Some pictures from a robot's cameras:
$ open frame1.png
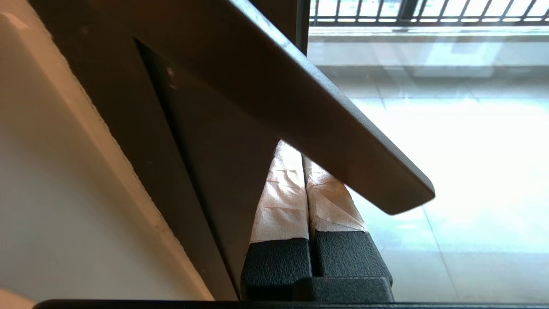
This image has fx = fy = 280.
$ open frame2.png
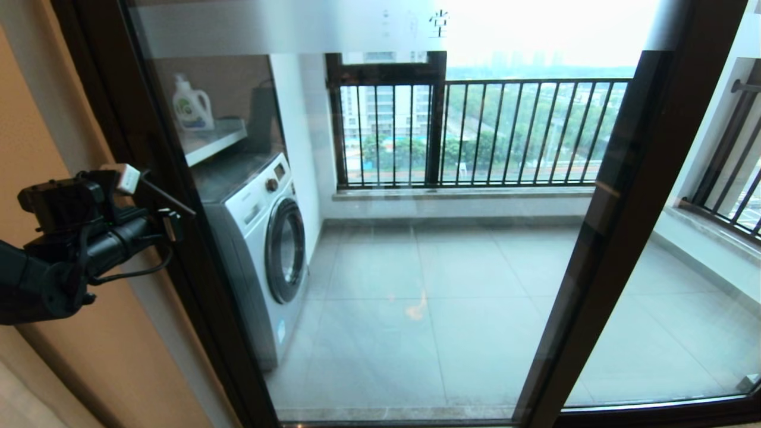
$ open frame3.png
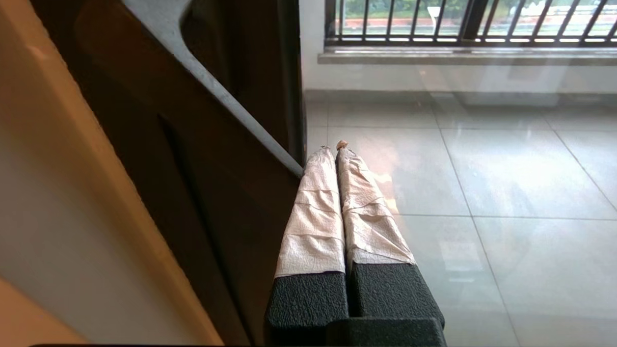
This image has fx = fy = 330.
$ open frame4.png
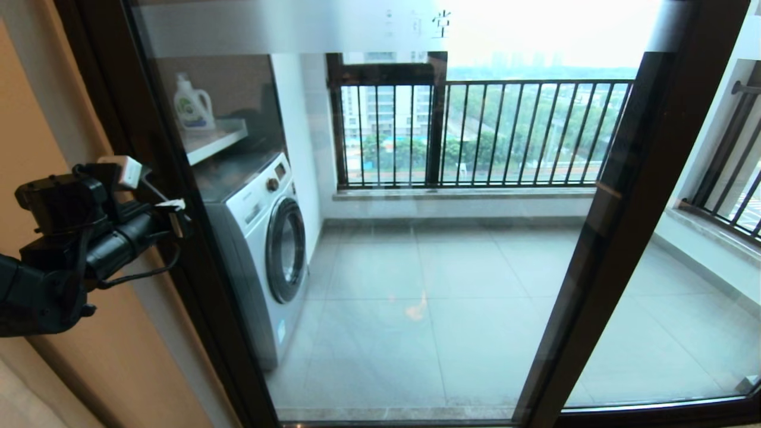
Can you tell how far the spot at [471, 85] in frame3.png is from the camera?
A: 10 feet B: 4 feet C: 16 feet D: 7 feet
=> D: 7 feet
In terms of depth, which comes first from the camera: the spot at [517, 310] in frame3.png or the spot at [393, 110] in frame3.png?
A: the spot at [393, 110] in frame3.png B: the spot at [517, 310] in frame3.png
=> B: the spot at [517, 310] in frame3.png
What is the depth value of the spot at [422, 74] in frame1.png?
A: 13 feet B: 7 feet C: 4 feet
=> B: 7 feet
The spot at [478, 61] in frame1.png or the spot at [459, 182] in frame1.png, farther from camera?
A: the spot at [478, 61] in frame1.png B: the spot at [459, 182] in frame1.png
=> A: the spot at [478, 61] in frame1.png
